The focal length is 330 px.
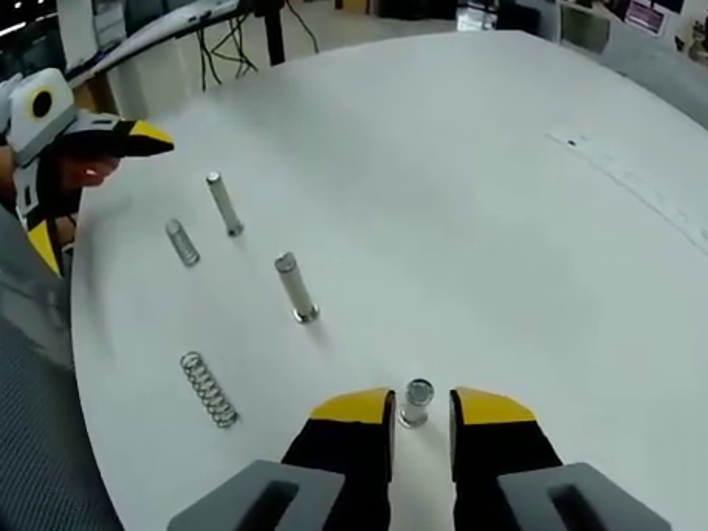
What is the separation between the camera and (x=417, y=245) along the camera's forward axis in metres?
0.243

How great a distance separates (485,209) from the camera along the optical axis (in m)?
0.263

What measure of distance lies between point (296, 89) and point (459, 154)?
29.1 cm

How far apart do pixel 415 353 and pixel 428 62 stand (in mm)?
541

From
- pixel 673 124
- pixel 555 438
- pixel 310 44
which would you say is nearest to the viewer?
pixel 555 438

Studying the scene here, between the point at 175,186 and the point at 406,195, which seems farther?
the point at 175,186

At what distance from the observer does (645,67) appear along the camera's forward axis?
0.567m

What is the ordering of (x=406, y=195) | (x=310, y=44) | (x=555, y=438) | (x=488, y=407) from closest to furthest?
(x=488, y=407) < (x=555, y=438) < (x=406, y=195) < (x=310, y=44)

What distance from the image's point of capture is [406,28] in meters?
3.139

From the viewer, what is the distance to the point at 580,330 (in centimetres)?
18.4

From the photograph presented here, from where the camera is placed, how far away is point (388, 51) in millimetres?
555

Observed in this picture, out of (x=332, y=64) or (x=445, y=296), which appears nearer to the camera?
(x=445, y=296)

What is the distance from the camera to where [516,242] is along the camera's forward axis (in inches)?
9.36

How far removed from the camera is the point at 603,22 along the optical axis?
1.132 meters

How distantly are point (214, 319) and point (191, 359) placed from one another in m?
0.034

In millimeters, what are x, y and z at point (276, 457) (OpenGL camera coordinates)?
(-48, -107, -159)

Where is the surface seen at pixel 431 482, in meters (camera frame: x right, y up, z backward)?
(0.036, -0.116, -0.143)

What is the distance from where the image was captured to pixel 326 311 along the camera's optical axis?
0.215m

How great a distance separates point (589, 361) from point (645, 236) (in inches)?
6.78

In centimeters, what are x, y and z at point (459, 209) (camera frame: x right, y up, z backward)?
(8.8, 4.7, -26.4)

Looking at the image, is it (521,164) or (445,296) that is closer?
(445,296)

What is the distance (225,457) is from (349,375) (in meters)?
0.094

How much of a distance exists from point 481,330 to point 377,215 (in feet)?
0.412
